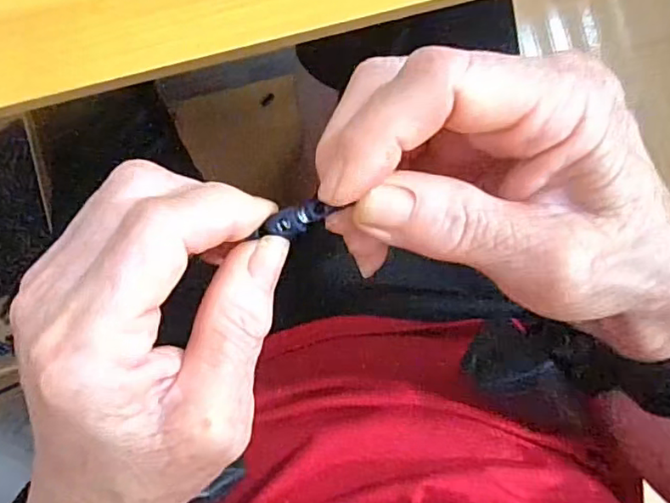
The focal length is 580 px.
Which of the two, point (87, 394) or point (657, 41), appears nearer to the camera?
point (87, 394)

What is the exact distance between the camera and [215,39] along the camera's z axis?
0.302 meters

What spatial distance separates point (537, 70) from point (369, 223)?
5.9 centimetres

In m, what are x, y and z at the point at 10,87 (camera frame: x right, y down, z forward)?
(-0.177, -0.089, 0.290)

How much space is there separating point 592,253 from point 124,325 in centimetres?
12.4

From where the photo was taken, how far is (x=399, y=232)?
172mm

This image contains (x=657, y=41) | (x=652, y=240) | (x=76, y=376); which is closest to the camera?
(x=76, y=376)

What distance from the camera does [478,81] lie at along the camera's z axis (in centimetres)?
15.5

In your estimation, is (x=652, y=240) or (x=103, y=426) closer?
(x=103, y=426)

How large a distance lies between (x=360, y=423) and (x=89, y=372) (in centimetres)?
16.9

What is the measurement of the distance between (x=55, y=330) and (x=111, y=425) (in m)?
0.028

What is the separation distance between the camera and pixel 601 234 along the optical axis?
0.561 ft

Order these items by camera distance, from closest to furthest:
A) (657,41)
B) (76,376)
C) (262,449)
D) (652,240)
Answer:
(76,376), (652,240), (262,449), (657,41)

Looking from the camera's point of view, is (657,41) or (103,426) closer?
(103,426)

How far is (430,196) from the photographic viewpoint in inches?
6.69

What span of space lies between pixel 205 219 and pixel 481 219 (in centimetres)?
7.6

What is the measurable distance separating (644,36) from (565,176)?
2.649ft

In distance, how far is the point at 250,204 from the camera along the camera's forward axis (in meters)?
0.169

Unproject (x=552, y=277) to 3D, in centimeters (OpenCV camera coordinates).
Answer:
(5.7, 0.6, 17.0)

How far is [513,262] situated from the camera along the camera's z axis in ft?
0.563

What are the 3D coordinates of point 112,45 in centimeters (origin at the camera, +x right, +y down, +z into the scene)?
(-12.1, -11.2, 29.6)

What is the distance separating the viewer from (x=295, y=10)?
0.306 metres

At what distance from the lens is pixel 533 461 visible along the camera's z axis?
0.982ft
